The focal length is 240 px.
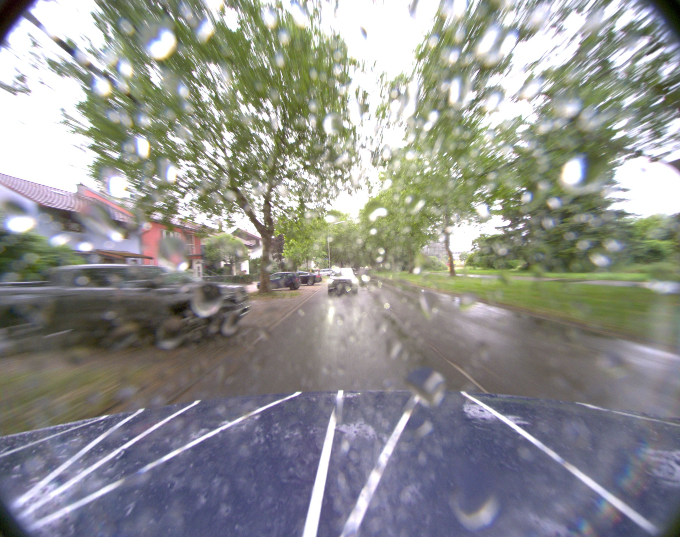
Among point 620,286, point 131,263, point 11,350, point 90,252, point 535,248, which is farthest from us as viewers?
point 535,248

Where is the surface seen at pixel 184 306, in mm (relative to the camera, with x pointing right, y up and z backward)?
(-3238, -727, -4935)

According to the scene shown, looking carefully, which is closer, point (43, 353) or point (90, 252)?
point (43, 353)

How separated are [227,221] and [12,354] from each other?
1333 cm

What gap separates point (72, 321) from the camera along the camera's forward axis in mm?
4812

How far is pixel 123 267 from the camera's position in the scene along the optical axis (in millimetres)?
19385

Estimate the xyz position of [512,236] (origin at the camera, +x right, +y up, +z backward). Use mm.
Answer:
(23943, 4814, -33477)

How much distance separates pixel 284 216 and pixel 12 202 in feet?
50.5

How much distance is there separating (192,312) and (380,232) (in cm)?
2838

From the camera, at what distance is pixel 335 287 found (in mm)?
14143

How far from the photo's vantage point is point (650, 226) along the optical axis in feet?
108

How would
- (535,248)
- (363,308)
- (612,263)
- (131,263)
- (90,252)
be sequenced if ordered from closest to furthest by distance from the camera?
(363,308)
(90,252)
(131,263)
(612,263)
(535,248)

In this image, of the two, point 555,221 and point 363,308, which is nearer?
point 363,308

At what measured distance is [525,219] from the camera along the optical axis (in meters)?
28.5

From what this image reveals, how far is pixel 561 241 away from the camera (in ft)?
81.7

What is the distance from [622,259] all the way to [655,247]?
264cm

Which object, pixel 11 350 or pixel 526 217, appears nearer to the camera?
pixel 11 350

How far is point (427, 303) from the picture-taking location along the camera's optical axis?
10.3 meters

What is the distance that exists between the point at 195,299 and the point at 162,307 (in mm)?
624

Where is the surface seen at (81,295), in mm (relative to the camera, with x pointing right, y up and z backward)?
(-5350, -510, -4916)

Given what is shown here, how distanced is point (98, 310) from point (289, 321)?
453 cm

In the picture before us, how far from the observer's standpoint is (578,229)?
77.8 ft

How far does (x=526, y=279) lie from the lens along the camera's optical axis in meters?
16.9
